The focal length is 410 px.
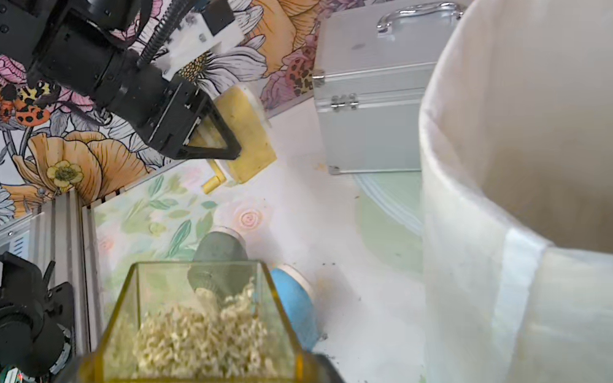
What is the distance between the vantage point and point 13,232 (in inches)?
24.38

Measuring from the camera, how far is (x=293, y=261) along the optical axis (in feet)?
1.781

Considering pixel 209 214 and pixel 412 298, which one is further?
pixel 209 214

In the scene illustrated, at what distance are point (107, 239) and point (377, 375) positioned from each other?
1.369 feet

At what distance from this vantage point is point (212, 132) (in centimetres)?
36.2

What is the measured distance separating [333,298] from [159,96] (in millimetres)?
299

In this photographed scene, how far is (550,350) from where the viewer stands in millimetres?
181

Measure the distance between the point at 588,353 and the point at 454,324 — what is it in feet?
0.199

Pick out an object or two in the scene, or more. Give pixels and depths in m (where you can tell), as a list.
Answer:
- yellow sharpener (247, 129): 0.378 m
- pale shavings (193, 339)

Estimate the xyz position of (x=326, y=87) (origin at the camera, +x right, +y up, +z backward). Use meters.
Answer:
(0.020, 0.117, -0.509)

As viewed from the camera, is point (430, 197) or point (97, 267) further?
point (97, 267)

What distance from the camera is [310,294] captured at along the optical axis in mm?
443

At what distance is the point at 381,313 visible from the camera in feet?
1.610

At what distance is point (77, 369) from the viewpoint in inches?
3.10

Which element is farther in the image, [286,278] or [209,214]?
[209,214]

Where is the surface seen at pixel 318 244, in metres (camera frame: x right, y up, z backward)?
(0.008, -0.061, -0.556)

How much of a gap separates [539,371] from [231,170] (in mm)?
274

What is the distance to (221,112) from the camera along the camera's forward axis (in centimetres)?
36.8
